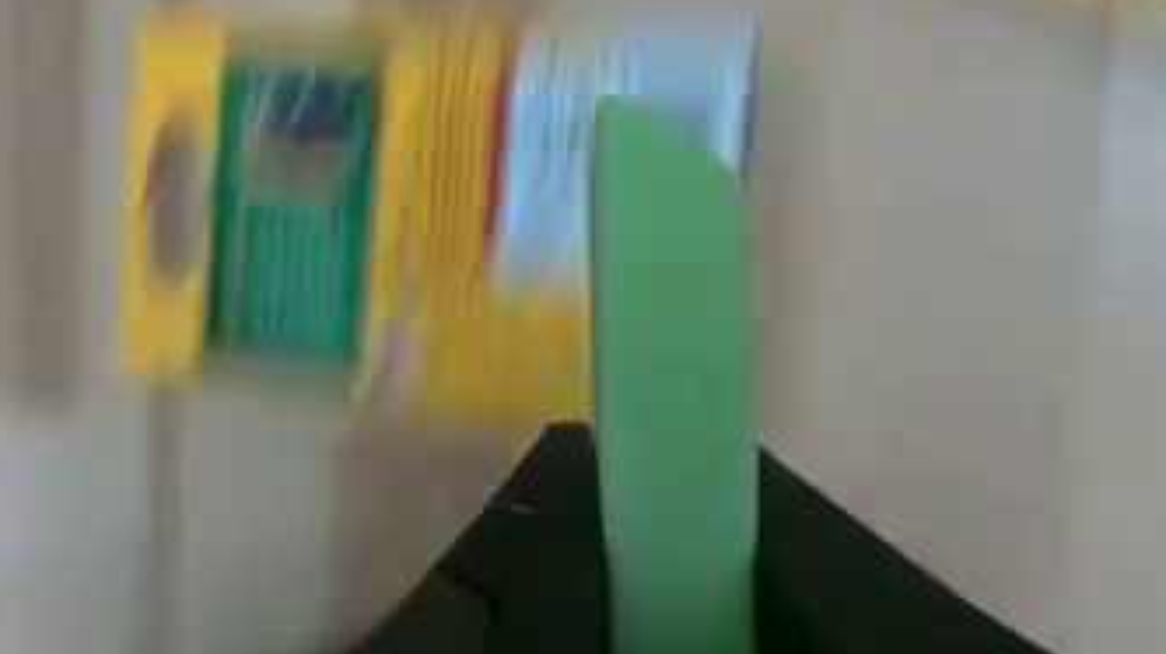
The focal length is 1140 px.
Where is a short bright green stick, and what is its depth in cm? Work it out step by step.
Position in the image: (674, 487)
Edges: (601, 503), (759, 500)
Size in pixels = sqrt((759 - 601)^2 + (503 - 500)^2) = 158 px
True size ≈ 1.1 cm
Distance = focal length * true size / size in pixels = 1140 * 1.1 / 158 = 7.9 cm
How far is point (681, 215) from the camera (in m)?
0.086
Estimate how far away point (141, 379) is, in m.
0.237
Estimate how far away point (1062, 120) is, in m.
0.186
